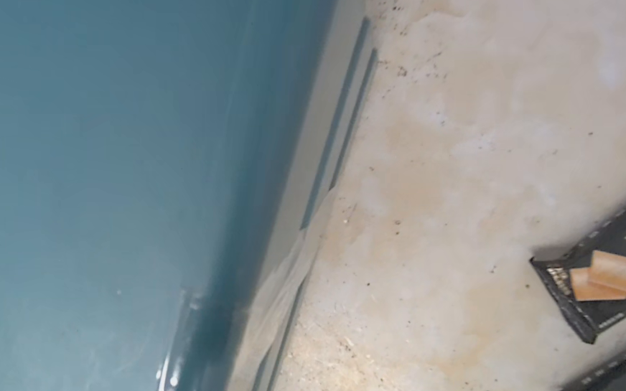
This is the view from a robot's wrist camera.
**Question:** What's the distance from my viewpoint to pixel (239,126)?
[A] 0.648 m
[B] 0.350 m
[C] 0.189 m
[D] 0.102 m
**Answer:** [D]

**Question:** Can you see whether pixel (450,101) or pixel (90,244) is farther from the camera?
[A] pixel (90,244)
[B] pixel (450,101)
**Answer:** [B]

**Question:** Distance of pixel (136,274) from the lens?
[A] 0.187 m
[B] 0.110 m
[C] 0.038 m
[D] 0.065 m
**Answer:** [B]

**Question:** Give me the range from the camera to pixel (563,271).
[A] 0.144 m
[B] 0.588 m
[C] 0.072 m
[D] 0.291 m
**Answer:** [D]

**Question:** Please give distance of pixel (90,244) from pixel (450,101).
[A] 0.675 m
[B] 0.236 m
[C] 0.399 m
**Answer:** [B]

